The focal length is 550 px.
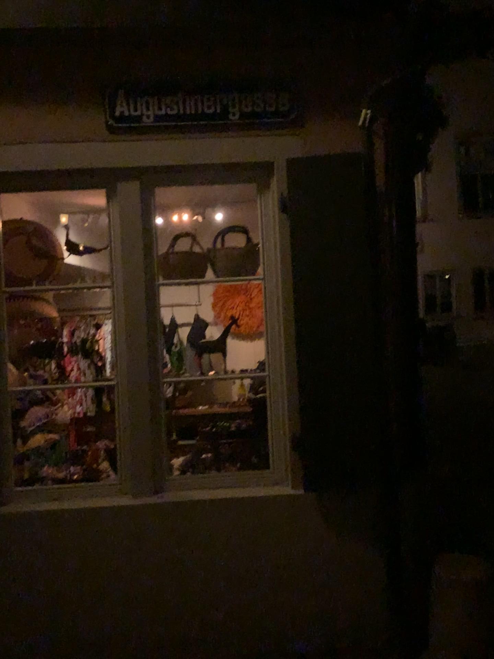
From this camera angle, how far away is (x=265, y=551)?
99.5 inches

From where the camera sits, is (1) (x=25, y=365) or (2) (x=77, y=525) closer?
(2) (x=77, y=525)

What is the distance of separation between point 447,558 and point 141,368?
5.30ft

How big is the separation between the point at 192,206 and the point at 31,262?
135 centimetres

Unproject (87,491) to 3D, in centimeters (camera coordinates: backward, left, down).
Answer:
(-257, 74, 79)

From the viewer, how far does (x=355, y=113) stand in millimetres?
2596

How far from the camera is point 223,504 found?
2561mm

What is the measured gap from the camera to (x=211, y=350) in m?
2.68

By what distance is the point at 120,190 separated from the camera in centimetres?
257

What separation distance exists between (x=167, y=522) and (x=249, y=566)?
0.43 metres

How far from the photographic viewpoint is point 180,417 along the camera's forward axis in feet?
8.71

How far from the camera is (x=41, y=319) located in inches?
117

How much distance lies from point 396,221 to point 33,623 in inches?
97.9

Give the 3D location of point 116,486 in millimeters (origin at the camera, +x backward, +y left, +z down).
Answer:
(-2576, 610, 770)

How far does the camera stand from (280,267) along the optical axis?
2586mm

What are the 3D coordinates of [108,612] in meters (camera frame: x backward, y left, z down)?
(-2.49, 0.62, 1.31)

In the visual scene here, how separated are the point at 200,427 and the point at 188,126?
4.72ft

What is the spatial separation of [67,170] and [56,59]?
49 centimetres

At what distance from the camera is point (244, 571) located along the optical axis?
2520 millimetres
